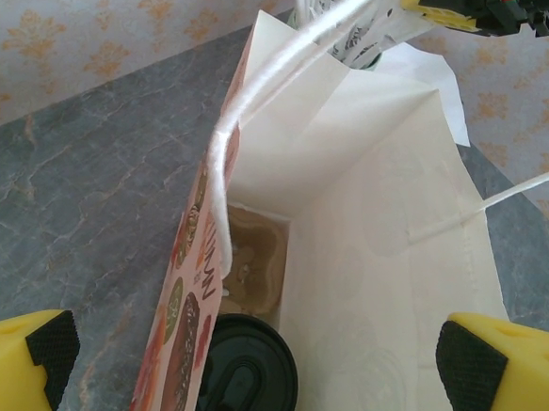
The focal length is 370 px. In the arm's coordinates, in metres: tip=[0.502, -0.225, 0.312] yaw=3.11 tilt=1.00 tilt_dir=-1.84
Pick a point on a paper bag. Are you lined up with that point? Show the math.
Paper bag: at (366, 327)
Where the gripper would land if it went straight down: (153, 376)
Error right in the image ≈ 0.108 m
Error up in the image ≈ 0.020 m
Image right, in the arm's axes = (cos(yaw), sin(yaw)) = (cos(3.11), sin(3.11)) = (-1.000, 0.032)
Image up, in the arm's axes = (-sin(yaw), cos(yaw)) = (-0.032, -1.000)
Move = error right * image right + error up * image up = 0.108 * (-1.000, 0.032) + 0.020 * (-0.032, -1.000) = (-0.109, -0.017) m
New position = tip + move = (0.502, -0.225) + (-0.109, -0.017) = (0.393, -0.242) m
Distance to move = sqrt((-0.109)^2 + (-0.017)^2) = 0.110 m
Lined up (within 0.02 m)? 0.110 >= 0.02, so no
